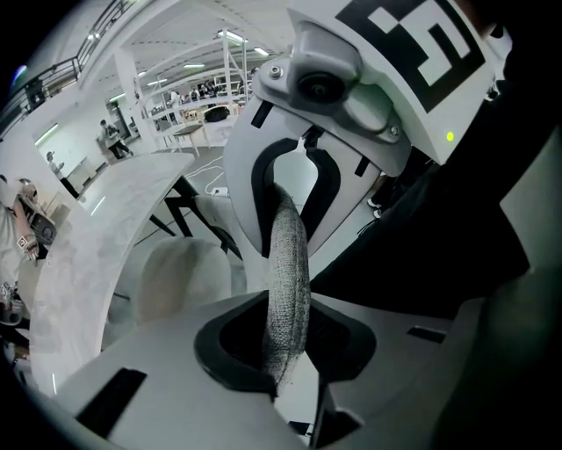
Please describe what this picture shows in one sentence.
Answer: The picture shows a wide-angle view of a gripper holding a grey, textured, fabric-like item, with a pale table, a chair and several people in a bright indoor workspace behind it.
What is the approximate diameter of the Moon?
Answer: About 3,475 kilometres
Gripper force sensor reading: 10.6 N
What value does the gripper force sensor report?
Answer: 10.6 N
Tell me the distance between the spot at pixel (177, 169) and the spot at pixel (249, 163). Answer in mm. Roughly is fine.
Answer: The spot at pixel (249, 163) lies at a distance from the spot at pixel (177, 169) of about 274 mm.
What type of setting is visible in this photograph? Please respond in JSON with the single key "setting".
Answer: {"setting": "large indoor workspace"}
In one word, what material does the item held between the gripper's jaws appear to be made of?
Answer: Fabric
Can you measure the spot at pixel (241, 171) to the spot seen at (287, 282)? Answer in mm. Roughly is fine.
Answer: Taking depth into account, the spot at pixel (241, 171) and the spot seen at (287, 282) are 98 mm apart.
